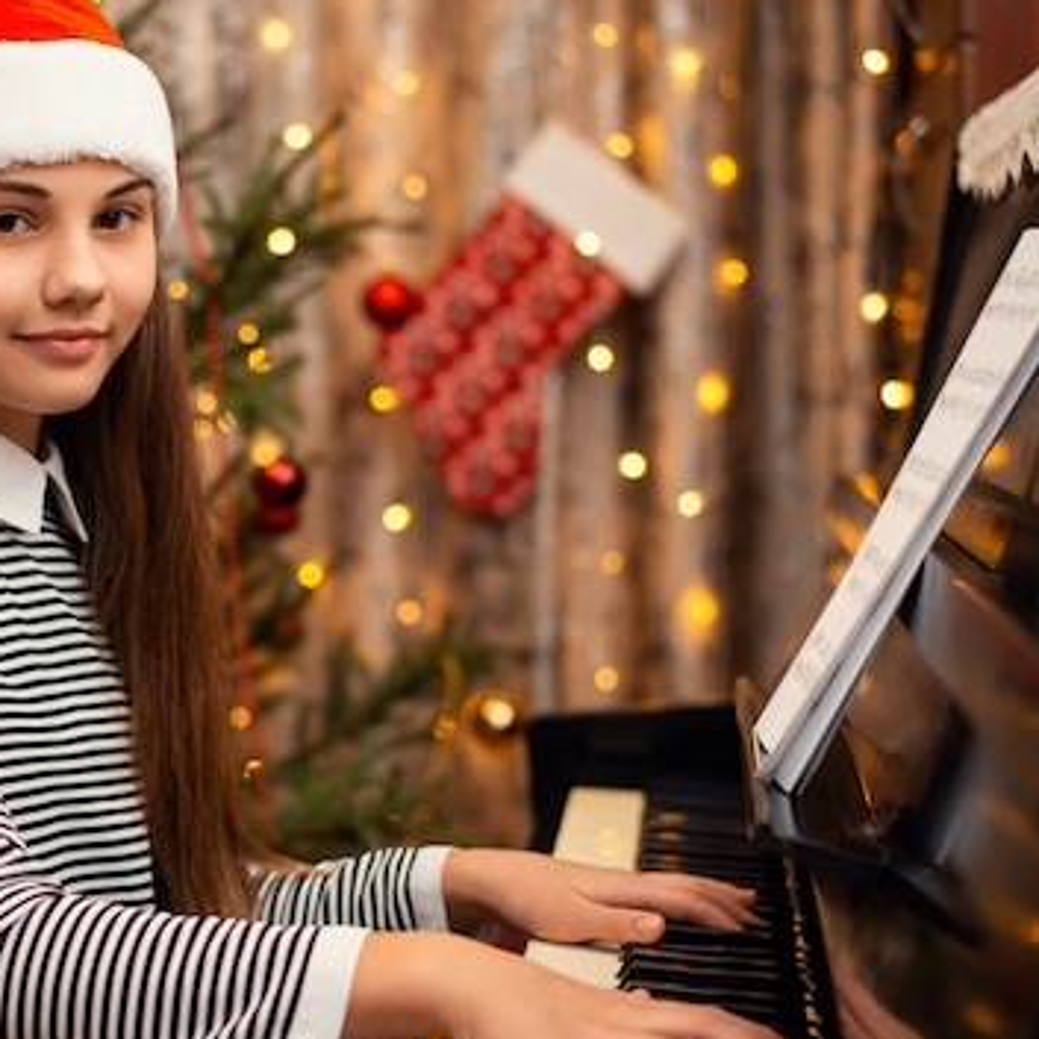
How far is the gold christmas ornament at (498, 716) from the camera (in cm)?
304.9
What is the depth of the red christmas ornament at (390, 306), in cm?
320.7
